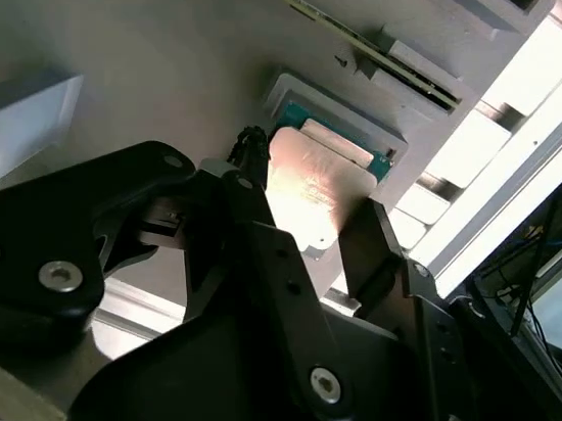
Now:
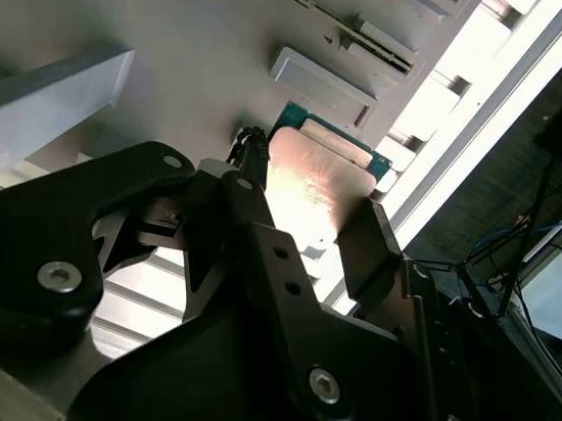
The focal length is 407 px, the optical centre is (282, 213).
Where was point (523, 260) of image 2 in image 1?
[536, 274]
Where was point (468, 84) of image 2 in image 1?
[523, 117]
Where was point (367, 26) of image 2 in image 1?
[398, 46]
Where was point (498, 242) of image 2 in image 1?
[508, 254]
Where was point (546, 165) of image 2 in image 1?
hidden
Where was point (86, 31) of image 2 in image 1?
[16, 50]
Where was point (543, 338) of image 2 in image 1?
[552, 351]
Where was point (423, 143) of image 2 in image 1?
[460, 190]
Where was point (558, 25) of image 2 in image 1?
out of view
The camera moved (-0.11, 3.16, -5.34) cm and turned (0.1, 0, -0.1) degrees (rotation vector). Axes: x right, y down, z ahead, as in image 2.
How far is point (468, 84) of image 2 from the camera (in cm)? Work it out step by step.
Match in image 1: (523, 117)
Lens distortion: small
Without the rotation = (523, 117) rotated by (-0.1, 0, 0.1) degrees = (523, 118)
Disparity in x = 523 - 468 = 55 px
Pixels from centre = 523 - 282 = 241 px
Depth = (focal length * move right - pixels from centre * move ahead) / disparity = (407 * (-0.11) - 241 * (-5.34)) / 55 = (-44.77 - (-1286.94)) / 55 = 1242.17 / 55 = 22.6 cm
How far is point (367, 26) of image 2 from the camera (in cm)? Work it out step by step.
Match in image 1: (398, 46)
Lens distortion: small
Without the rotation = (398, 46) rotated by (-0.1, 0, 0.1) degrees = (398, 47)
Disparity in x = 398 - 367 = 31 px
Pixels from centre = 398 - 282 = 116 px
Depth = (focal length * move right - pixels from centre * move ahead) / disparity = (407 * (-0.11) - 116 * (-5.34)) / 31 = (-44.77 - (-619.44)) / 31 = 574.67 / 31 = 18.5 cm
